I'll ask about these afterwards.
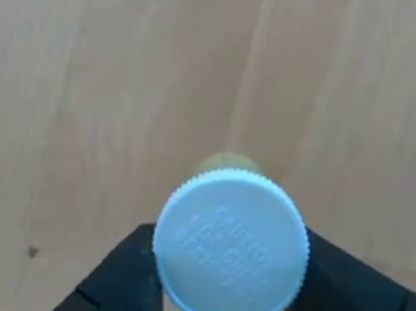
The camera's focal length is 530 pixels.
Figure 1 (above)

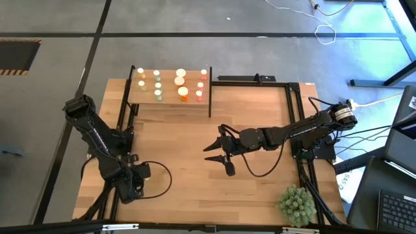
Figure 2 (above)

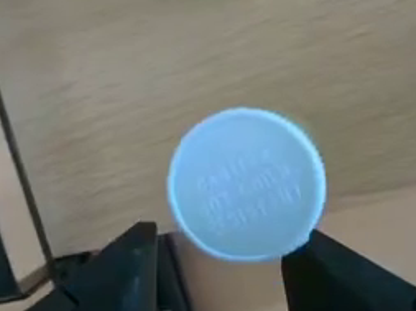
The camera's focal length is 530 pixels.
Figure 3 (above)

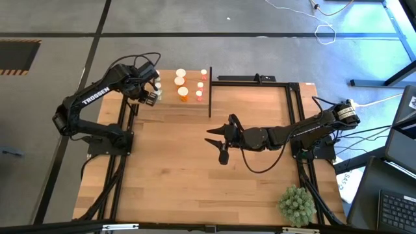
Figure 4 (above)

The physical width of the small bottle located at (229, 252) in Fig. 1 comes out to 1.0 inches.
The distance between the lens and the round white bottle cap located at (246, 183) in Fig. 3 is 3.2 inches.
